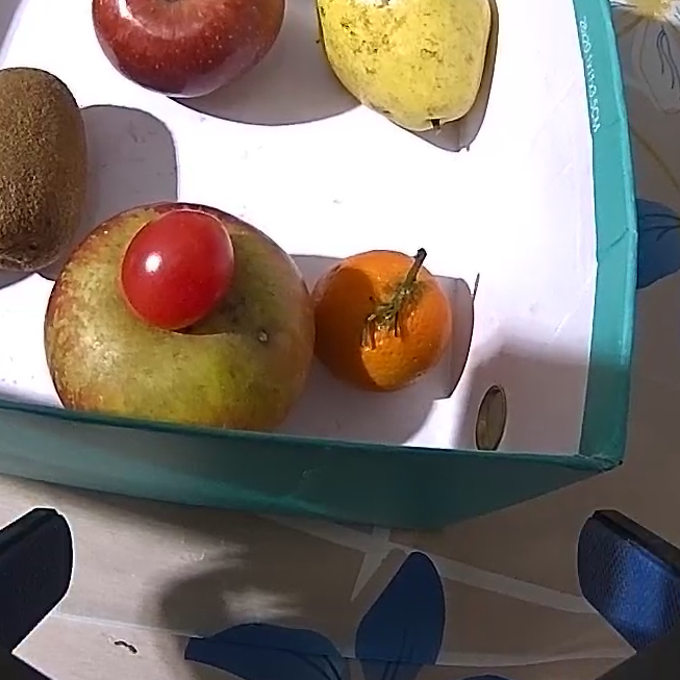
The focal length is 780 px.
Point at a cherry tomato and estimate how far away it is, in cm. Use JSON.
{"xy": [177, 269], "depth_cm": 16.8}
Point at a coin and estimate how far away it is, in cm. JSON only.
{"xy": [492, 414], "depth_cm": 20.8}
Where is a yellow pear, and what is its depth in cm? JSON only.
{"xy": [403, 29], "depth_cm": 23.1}
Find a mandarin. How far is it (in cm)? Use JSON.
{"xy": [380, 321], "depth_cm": 21.2}
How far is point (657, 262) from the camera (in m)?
0.279
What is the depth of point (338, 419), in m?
0.235
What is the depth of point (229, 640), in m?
0.213
